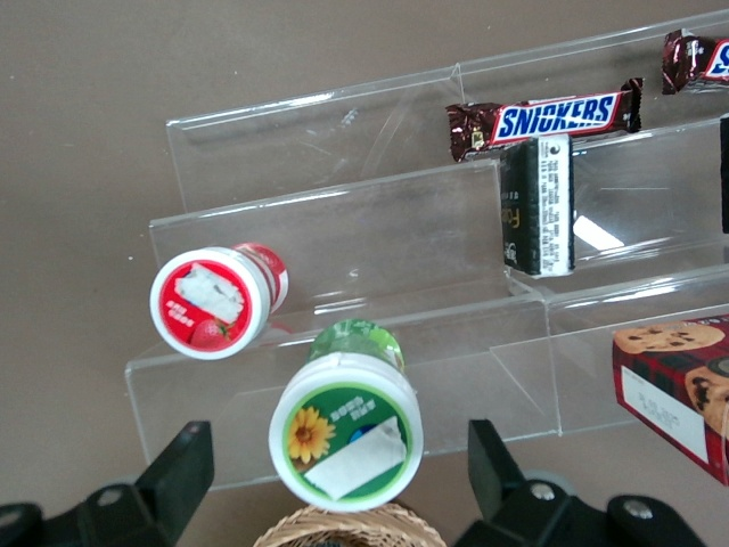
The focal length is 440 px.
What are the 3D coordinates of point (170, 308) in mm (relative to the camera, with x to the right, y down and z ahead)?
(-96, 16, 210)

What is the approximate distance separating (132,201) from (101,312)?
0.341ft

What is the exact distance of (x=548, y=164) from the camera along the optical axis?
229 millimetres

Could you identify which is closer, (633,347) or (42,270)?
(633,347)

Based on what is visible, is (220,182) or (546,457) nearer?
(220,182)

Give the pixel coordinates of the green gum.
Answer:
[345,427]

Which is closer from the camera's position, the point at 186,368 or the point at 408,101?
the point at 186,368

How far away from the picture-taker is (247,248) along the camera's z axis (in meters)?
0.26

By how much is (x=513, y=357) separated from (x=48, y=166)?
15.83 inches

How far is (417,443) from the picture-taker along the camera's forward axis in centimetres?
15.3

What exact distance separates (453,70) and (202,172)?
228 millimetres

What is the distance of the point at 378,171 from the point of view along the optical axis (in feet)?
1.22

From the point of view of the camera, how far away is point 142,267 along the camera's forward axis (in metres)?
0.38

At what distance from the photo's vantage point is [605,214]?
0.36 m

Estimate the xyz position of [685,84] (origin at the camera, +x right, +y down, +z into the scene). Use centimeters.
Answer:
(23.2, -13.9, 32.0)

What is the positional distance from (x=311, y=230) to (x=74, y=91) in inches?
9.07

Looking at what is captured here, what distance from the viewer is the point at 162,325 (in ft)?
0.69

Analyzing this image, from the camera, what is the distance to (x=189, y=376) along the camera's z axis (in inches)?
9.36
